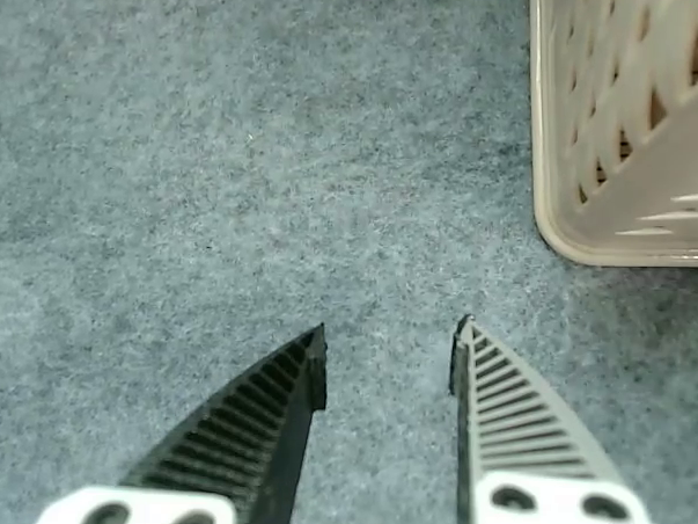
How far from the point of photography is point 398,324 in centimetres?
17.3

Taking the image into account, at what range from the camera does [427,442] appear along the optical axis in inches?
6.47

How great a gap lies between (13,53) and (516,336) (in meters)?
0.225

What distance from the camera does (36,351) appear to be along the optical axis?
7.38 inches

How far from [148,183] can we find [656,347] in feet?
0.595

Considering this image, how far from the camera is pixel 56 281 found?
192 mm

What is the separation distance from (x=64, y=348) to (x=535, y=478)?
0.170 meters

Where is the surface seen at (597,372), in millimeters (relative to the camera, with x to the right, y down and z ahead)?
(77, 34, 163)

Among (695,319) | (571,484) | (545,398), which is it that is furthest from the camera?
(695,319)

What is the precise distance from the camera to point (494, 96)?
184 mm

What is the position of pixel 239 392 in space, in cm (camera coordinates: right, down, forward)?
(-2.3, 2.7, 10.8)

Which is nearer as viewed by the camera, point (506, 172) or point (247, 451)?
point (247, 451)

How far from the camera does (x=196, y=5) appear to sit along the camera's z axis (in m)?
0.207

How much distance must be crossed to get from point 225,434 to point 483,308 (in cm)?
10.2

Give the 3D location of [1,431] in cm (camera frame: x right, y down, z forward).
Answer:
(-12.1, 5.9, 18.4)

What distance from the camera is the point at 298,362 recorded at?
0.122 m

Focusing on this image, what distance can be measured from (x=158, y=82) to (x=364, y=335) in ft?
0.411

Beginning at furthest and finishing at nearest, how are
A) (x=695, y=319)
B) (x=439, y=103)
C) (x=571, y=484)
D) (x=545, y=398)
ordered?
(x=439, y=103)
(x=695, y=319)
(x=545, y=398)
(x=571, y=484)

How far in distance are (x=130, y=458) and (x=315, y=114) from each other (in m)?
0.135

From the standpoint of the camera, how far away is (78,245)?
0.635ft

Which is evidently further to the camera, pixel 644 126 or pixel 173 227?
pixel 173 227

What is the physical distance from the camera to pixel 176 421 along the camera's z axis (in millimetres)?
177

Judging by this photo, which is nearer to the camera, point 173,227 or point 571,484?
point 571,484
